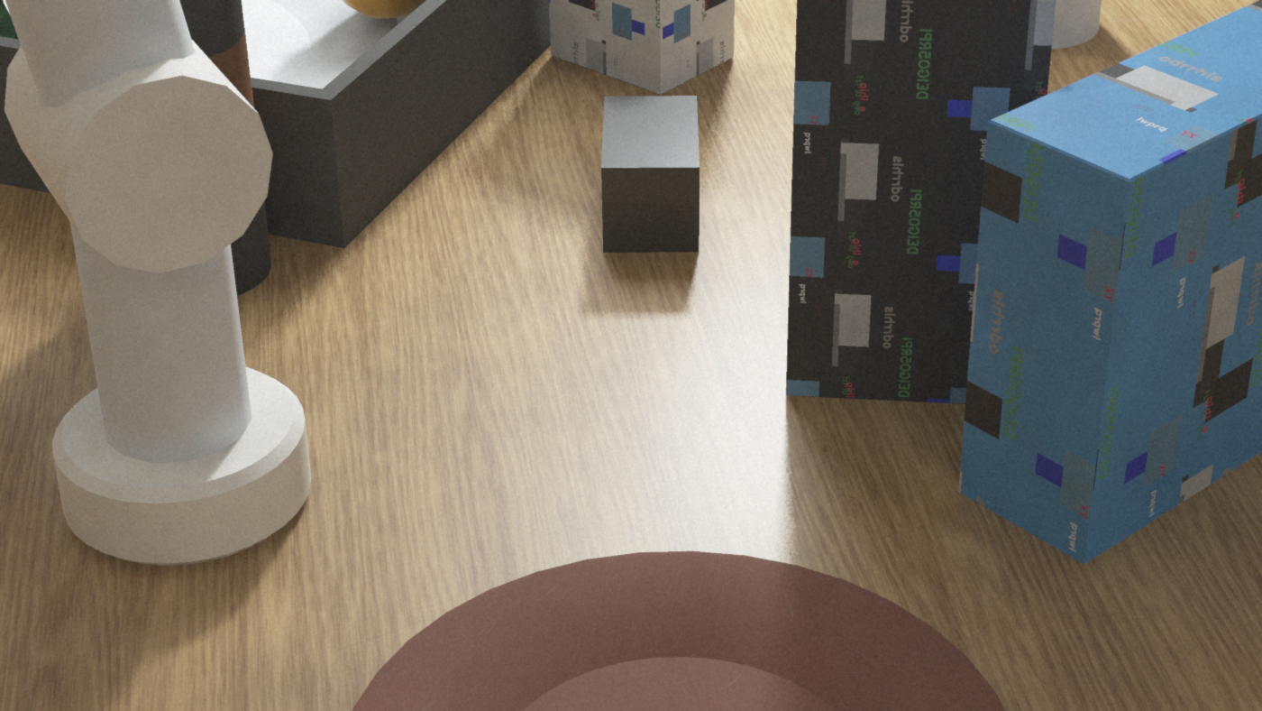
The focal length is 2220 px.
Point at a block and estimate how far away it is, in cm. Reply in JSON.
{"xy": [650, 174], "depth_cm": 99.3}
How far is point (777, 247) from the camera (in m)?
1.017
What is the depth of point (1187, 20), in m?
1.229
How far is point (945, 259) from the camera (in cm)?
86.9
